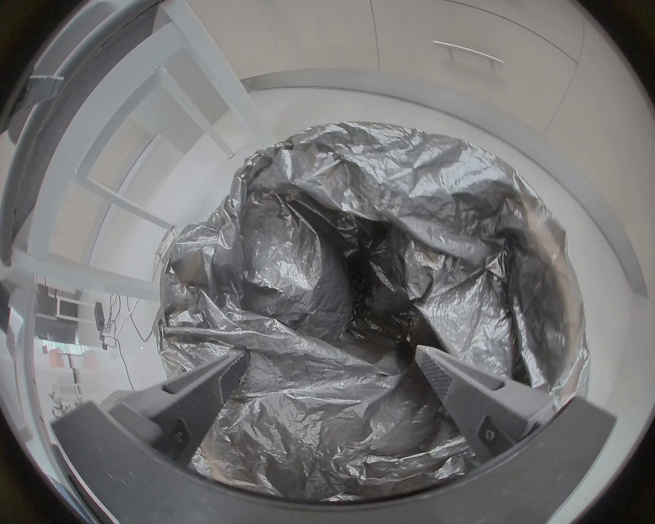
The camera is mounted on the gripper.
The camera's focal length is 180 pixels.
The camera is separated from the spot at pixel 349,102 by 0.461 m.
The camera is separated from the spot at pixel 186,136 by 0.600 m.
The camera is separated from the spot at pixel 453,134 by 0.340 m.
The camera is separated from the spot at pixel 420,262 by 0.076 m.
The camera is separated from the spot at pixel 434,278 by 0.075 m.
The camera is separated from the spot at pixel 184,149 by 0.634 m.
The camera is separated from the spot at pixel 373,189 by 0.067 m.
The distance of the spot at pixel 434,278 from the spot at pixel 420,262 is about 0.010 m.
